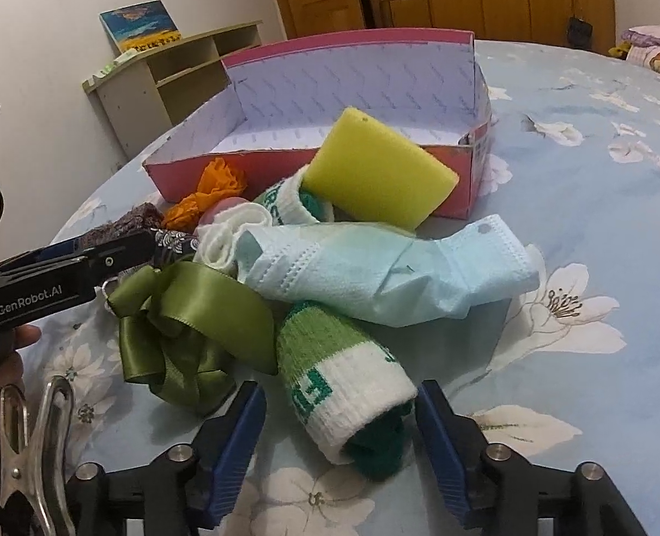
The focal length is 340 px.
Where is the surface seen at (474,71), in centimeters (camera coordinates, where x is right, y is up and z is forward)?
(12.8, 18.4, 24.8)

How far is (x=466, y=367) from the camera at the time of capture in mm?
131

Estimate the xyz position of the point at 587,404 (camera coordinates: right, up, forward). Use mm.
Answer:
(100, -50, 93)

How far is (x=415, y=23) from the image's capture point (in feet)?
7.331

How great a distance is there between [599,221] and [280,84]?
1.103ft

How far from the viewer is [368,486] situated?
0.343ft

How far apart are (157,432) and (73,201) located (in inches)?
60.44

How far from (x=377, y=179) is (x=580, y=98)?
1.535 feet

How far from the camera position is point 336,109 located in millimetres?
344

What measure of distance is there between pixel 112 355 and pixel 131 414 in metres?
0.055

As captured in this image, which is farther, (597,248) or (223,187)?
(223,187)

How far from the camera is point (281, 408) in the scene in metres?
0.137

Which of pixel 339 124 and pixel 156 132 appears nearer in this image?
pixel 339 124

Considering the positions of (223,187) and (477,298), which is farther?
(223,187)

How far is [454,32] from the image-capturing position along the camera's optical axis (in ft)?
0.736

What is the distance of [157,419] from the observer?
0.465 feet

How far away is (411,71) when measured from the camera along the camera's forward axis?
0.276 metres
